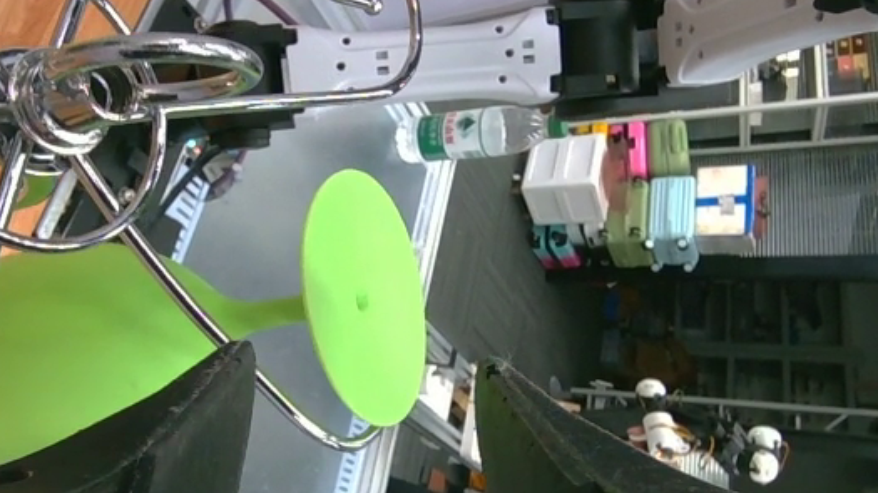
Project the fingertip-to-green spatula at (82, 335) vector onto the approach axis: how long is it? Tell me briefly.
Roughly 0.038 metres.
How far should the hand move laterally to line up with the green spatula at (82, 335)? Tell me briefly.
0.091 metres left, approximately.
